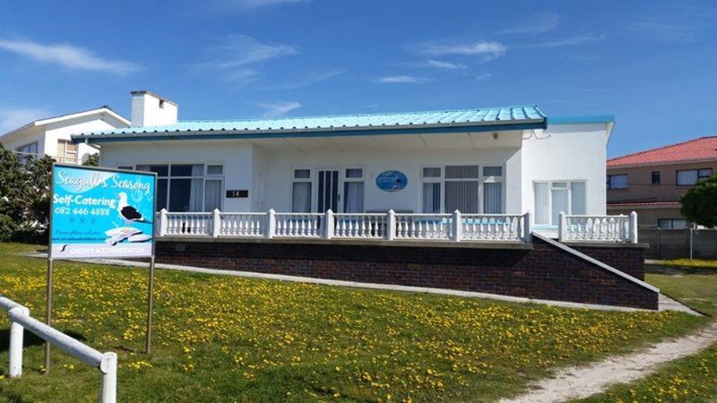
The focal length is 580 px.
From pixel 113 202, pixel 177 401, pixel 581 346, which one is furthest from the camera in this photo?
pixel 581 346

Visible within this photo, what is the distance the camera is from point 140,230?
24.7ft

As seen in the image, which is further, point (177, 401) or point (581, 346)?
point (581, 346)

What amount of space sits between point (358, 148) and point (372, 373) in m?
12.6

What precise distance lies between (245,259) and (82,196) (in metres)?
8.99

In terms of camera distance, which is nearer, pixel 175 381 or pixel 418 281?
pixel 175 381

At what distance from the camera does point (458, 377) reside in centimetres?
699

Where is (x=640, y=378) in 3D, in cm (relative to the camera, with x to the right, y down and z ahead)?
(373, 234, 761)

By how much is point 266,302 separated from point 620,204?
3634cm

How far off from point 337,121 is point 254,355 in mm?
13747

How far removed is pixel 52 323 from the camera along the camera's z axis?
7965 millimetres

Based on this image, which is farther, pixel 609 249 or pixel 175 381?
pixel 609 249

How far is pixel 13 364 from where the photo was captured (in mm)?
5973

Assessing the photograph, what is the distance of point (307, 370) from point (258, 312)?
3143 mm

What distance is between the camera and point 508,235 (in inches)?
556

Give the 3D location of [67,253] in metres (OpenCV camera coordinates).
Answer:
(-3.40, 0.61, 6.73)

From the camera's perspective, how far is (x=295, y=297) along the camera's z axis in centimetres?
1125

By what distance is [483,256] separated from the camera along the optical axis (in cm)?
1415

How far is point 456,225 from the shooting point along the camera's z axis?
46.9ft

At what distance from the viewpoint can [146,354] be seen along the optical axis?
7.09m

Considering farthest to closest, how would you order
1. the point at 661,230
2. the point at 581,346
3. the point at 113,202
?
the point at 661,230, the point at 581,346, the point at 113,202

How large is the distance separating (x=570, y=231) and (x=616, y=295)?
195 cm

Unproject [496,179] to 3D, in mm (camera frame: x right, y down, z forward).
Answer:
(4259, -680, 17812)
